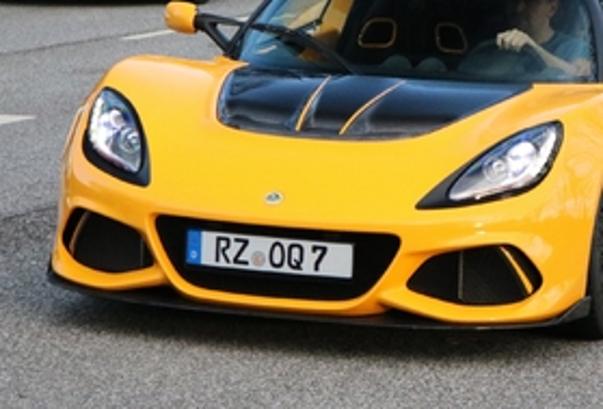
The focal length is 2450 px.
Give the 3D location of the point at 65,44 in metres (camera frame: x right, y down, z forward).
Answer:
(-1.58, -1.07, 16.49)

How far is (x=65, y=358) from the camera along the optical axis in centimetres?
706

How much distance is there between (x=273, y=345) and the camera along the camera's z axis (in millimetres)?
7251

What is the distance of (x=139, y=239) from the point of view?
725 centimetres

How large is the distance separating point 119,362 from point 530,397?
3.87 feet

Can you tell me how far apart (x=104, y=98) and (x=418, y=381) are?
152 centimetres

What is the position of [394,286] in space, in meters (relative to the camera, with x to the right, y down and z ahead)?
(0.26, 0.23, 6.98)

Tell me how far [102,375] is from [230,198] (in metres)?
0.65

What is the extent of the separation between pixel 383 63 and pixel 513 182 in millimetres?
1064

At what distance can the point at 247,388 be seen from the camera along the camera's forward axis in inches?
264

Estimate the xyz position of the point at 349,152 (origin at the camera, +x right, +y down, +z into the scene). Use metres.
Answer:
(0.14, -0.15, 7.19)

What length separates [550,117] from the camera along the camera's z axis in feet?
24.1

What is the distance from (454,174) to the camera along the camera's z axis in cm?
709

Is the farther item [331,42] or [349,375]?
[331,42]

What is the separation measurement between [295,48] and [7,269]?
4.10 feet

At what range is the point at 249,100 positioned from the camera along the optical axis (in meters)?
7.61

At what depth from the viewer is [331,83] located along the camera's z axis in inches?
305

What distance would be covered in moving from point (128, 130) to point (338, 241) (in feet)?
2.90

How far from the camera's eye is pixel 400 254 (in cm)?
696
